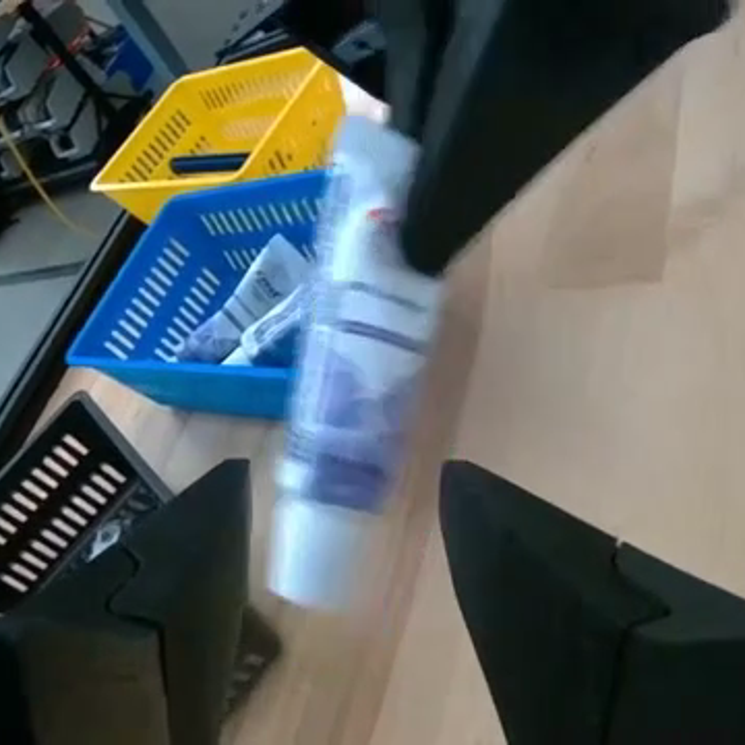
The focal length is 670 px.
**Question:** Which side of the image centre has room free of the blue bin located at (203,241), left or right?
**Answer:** Right.

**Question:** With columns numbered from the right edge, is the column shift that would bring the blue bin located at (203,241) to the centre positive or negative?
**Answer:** Negative.

